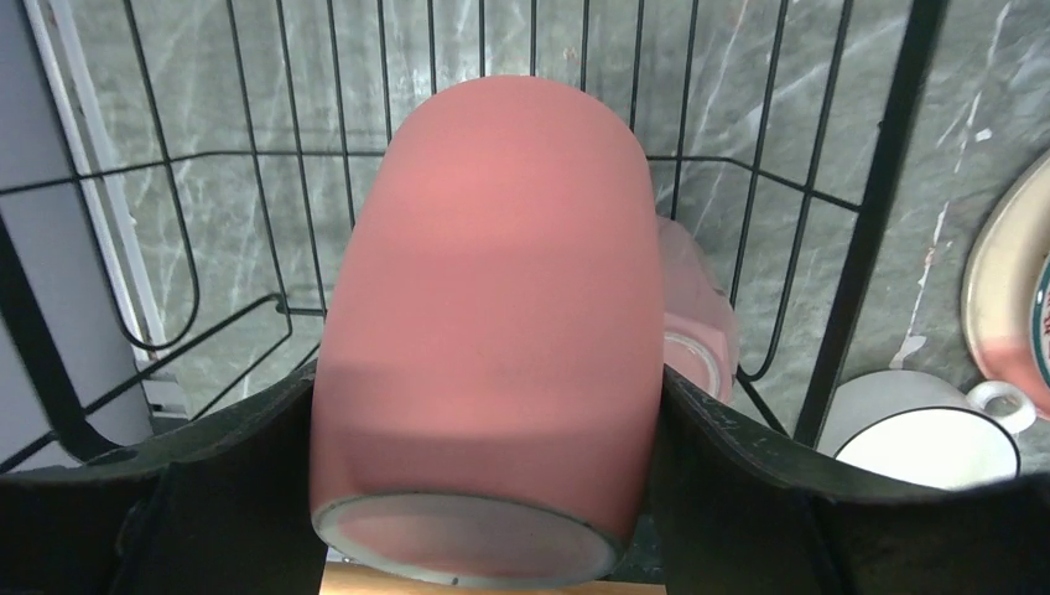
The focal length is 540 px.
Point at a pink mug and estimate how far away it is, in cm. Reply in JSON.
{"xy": [489, 311], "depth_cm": 9.6}
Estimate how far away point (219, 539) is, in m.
0.075
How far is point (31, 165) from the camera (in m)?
0.338
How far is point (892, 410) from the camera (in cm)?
29.7
